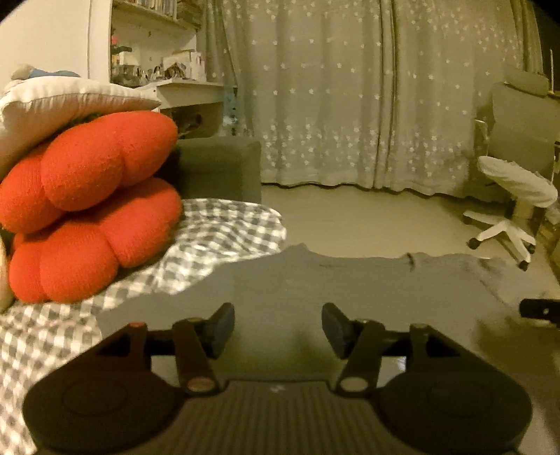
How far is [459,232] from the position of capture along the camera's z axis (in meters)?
1.22

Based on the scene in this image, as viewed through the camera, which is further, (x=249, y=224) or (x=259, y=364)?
(x=249, y=224)

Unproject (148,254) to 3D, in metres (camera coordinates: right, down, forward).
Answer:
(-0.186, 0.011, 0.346)

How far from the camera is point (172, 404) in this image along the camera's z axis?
0.05m

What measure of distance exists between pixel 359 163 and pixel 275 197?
0.62 meters

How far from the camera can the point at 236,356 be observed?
21.7 cm

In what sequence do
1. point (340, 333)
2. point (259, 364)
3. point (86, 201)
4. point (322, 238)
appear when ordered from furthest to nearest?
point (322, 238) → point (86, 201) → point (259, 364) → point (340, 333)

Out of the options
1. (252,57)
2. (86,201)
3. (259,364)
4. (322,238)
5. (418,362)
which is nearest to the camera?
(418,362)

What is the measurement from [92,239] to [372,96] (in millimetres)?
1682

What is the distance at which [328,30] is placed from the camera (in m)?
1.20

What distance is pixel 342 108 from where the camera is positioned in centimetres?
148.2

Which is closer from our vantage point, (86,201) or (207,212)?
(86,201)

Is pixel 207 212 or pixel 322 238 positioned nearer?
pixel 207 212

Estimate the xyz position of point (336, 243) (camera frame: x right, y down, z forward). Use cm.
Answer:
(27.0, -1.7, 116.8)

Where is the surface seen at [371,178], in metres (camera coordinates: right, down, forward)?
(0.643, -0.467, 1.660)

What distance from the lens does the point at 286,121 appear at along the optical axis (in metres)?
1.56

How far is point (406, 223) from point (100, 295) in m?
1.42

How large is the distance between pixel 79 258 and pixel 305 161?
1595mm

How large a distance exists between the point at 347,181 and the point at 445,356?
5.866ft

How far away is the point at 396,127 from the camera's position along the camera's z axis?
4.715ft

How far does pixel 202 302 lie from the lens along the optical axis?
27.4cm

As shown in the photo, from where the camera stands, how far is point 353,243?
3.820ft

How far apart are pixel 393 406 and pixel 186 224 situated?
1.636 ft
